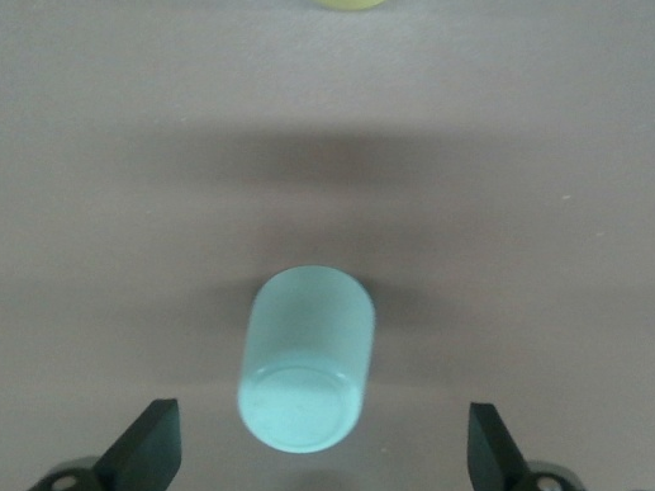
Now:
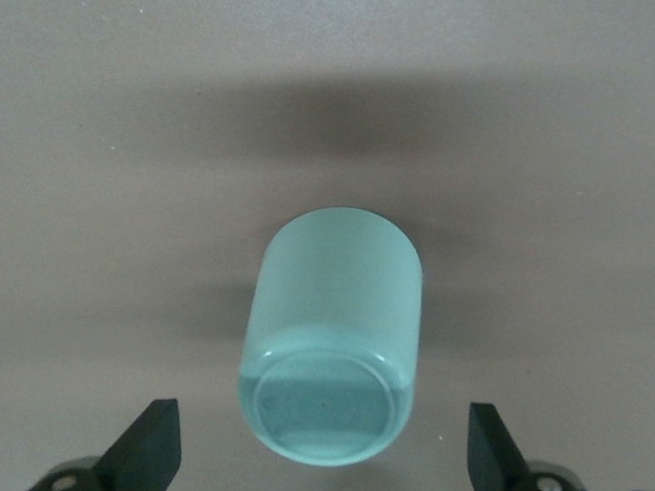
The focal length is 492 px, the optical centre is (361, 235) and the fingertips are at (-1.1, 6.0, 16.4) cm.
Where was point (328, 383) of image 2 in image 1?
[303, 392]
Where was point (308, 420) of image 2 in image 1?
[287, 419]
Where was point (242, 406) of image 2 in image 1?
[241, 408]
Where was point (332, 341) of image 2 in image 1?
[308, 362]
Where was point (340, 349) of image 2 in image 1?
[313, 368]
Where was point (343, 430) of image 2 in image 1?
[311, 427]
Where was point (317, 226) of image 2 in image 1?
[300, 278]
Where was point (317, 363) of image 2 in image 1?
[297, 377]
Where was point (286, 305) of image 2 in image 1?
[276, 333]
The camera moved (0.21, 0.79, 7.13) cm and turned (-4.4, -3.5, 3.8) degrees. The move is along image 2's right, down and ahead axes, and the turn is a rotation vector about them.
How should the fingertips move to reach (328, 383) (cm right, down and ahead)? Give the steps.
In image 1: (303, 392)
Lens distortion: small
With the camera's turn undone = (303, 392) rotated by (4.4, 3.5, -3.8) degrees = (343, 353)
Parallax in y = 353 − 383 = -30 px
Pixels from centre = 353 − 235 = 118 px
Depth = (focal length × move down − pixels from centre × move ahead) ÷ parallax = (492 × 0.79 − 118 × 7.13) ÷ (-30) = (388.68 − 841.34) ÷ (-30) = -452.66 ÷ (-30) = 15.1 cm
Right of the camera = (x − centre x) × depth ÷ focal length = (328 − 361) × 15.1 ÷ 492 = -1.0 cm
Down from the camera = (y − centre y) × depth ÷ focal length = (383 − 235) × 15.1 ÷ 492 = 4.5 cm
From the fingertips = (right, down, depth) − fingertips = (-1.0, 4.5, 15.1) − (-1.1, 6.0, 16.4) = (0.1, -1.5, -1.3) cm
If I closed now, would that point be between the fingertips? maybe
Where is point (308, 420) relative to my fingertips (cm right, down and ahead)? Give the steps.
In image 1: (287, 419)
Lens distortion: small
With the camera's turn undone = (287, 419) rotated by (4.4, 3.5, -3.8) degrees = (330, 379)
Parallax in y = 379 − 420 = -41 px
Pixels from centre = 379 − 235 = 144 px
Depth = (focal length × move down − pixels from centre × move ahead) ÷ parallax = (492 × 0.79 − 144 × 7.13) ÷ (-41) = (388.68 − 1026.72) ÷ (-41) = -638.04 ÷ (-41) = 15.6 cm
Right of the camera = (x − centre x) × depth ÷ focal length = (308 − 361) × 15.6 ÷ 492 = -1.7 cm
Down from the camera = (y − centre y) × depth ÷ focal length = (420 − 235) × 15.6 ÷ 492 = 5.9 cm
From the fingertips = (right, down, depth) − fingertips = (-1.7, 5.9, 15.6) − (-1.1, 6.0, 16.4) = (-0.6, -0.1, -0.8) cm
If I closed now, would that point be between the fingertips? yes
